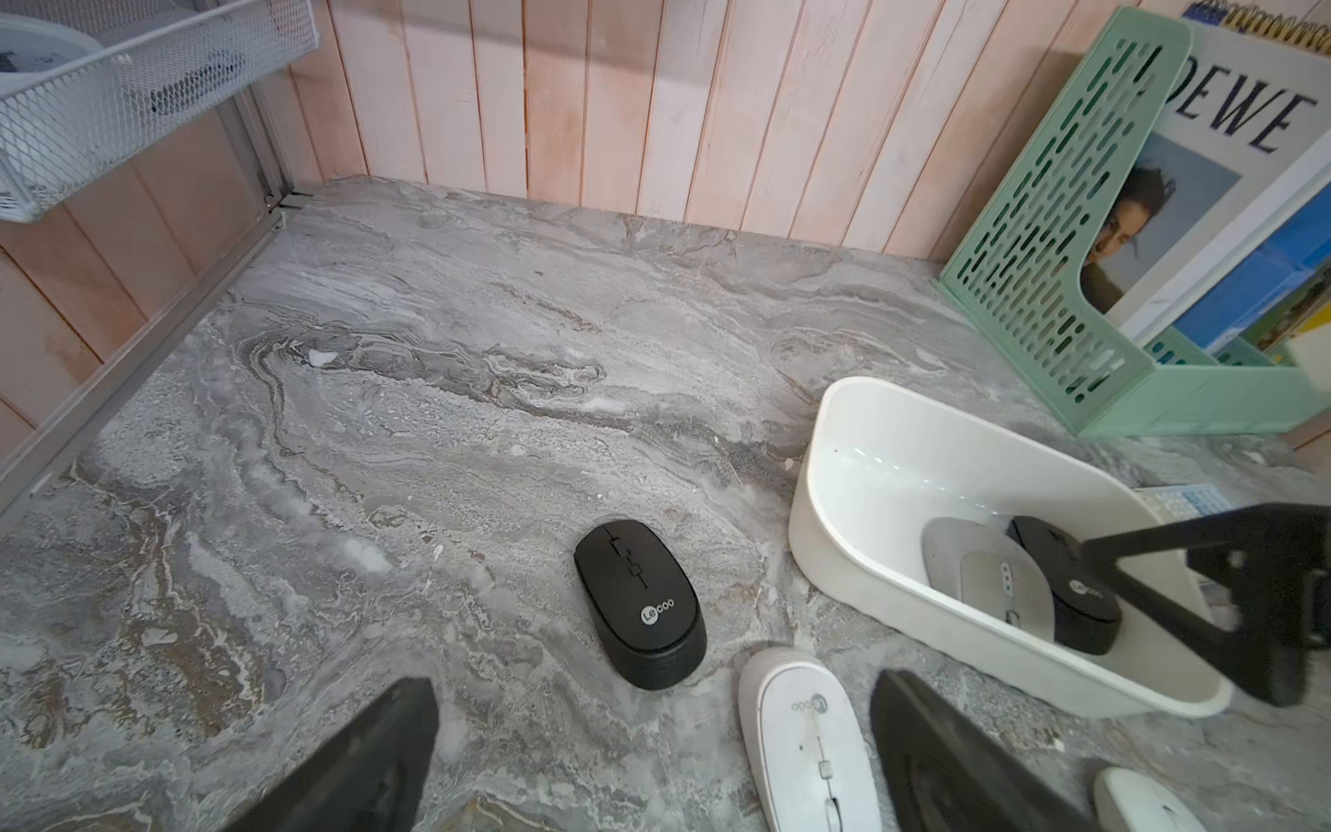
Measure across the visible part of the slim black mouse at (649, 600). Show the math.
Actual size ~ 5.7 cm
Edges: (593, 619), (692, 586)
Apparent size = sqrt((692 - 593)**2 + (619 - 586)**2) = 104 px
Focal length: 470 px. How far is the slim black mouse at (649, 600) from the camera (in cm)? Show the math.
Distance = focal length * actual size / apparent size = 470 * 5.7 / 104 = 25.8 cm
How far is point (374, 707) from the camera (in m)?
0.08
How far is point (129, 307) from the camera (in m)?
0.39
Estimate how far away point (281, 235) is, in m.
0.45
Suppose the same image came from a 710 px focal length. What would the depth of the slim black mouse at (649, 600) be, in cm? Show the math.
Distance = focal length * actual size / apparent size = 710 * 5.7 / 104 = 38.9 cm
